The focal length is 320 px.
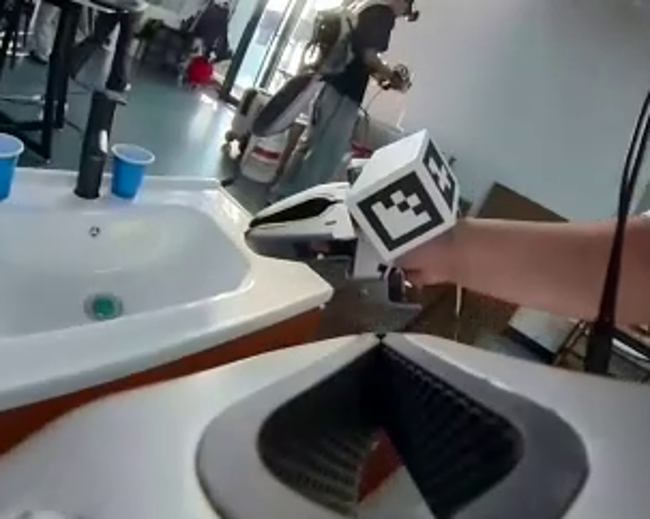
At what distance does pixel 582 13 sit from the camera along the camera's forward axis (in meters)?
1.39

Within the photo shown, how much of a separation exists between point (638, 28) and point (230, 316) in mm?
2824

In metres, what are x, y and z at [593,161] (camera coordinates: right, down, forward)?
(1.785, -0.578, 1.643)

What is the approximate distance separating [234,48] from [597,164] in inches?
171.84

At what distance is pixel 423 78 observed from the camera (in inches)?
86.85

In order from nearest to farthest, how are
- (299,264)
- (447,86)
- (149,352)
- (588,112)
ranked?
(149,352), (299,264), (588,112), (447,86)

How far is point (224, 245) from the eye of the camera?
1.904 ft

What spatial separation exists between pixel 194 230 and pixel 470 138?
7.099 ft

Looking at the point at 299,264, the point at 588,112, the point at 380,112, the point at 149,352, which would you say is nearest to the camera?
the point at 149,352

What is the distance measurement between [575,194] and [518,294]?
216.1cm

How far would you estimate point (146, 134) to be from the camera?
213.3 centimetres

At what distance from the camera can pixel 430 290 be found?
2071mm

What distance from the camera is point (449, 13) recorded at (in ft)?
6.42

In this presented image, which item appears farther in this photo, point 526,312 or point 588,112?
point 526,312

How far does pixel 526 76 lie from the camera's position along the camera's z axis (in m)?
1.76

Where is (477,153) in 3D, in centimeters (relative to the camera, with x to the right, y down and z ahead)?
(111.0, -75.3, 210.2)

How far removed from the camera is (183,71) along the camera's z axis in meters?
3.73

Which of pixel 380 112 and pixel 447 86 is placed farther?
pixel 380 112

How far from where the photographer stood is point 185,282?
0.57 meters

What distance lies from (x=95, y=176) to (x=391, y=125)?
2335 mm

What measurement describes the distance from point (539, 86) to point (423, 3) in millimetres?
1238

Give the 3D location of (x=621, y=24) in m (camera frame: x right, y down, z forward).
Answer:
(2.012, -1.526, 1.254)

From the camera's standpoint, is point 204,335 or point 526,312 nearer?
point 204,335
